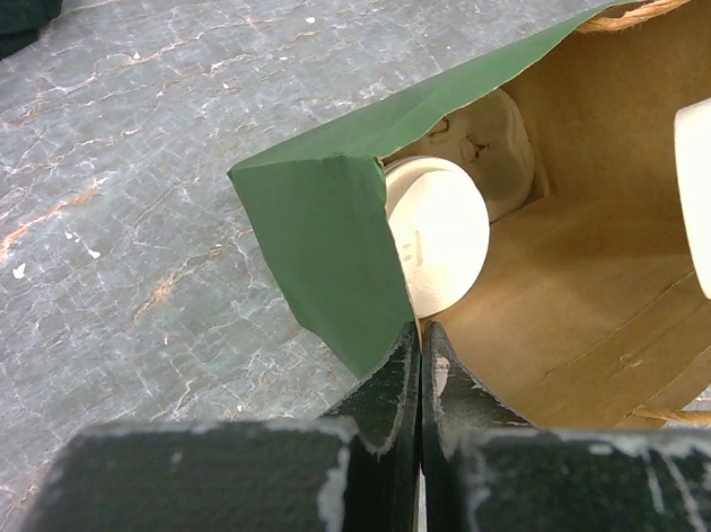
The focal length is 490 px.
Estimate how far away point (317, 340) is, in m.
0.362
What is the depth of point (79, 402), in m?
0.319
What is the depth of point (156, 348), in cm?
33.9
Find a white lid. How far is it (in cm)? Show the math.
Position in the image: (436, 205)
Edge pixels: (420, 157), (461, 298)
Apparent size = √((461 - 420)² + (298 - 157)²) = 147 px
Actual size ≈ 7.6 cm
Distance = focal length × actual size / apparent size = 490 × 7.6 / 147 = 25.3 cm
